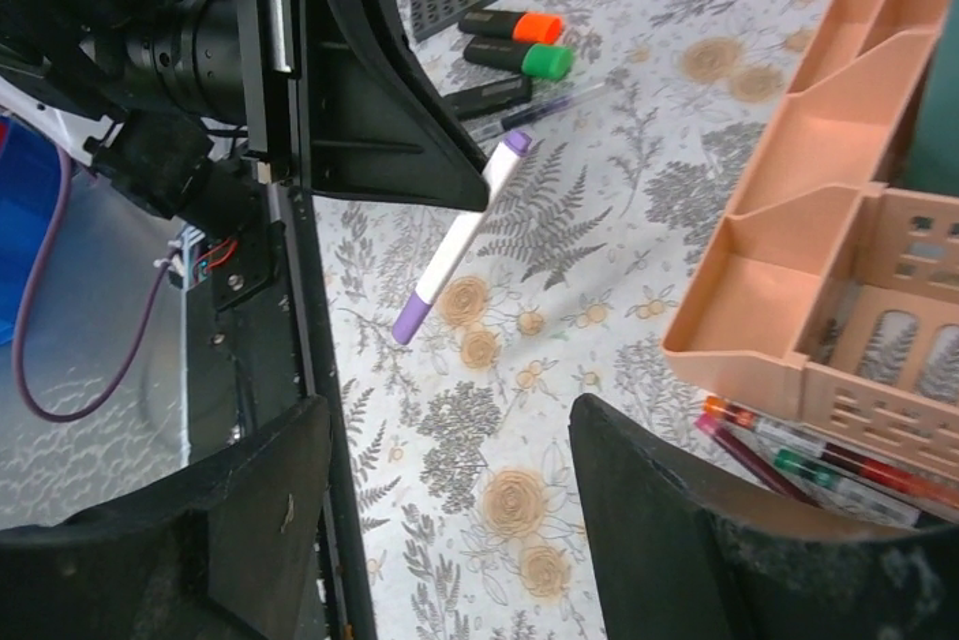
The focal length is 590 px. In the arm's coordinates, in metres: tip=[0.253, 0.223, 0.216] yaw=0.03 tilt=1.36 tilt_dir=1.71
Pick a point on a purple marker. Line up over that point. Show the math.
Purple marker: pixel (509, 153)
Spot straight below the gripper: (633, 521)
Gap right in the image ≈ 0.001 m
Gap up in the image ≈ 0.125 m
Image right, in the arm's axes = (cos(yaw), sin(yaw)) = (cos(0.03), sin(0.03)) = (1.000, 0.030)
Image up, in the arm's axes = (-sin(yaw), cos(yaw)) = (-0.030, 1.000)
Move = gap right · image right + gap up · image up = 0.001 · (1.000, 0.030) + 0.125 · (-0.030, 1.000) = (-0.003, 0.125) m
Goal = tip + move = (0.253, 0.223) + (-0.003, 0.125) = (0.250, 0.348) m
Length of the move = √((-0.003)² + 0.125²) = 0.125 m
Lined up already (within 0.02 m)? 0.125 ≥ 0.02, so no
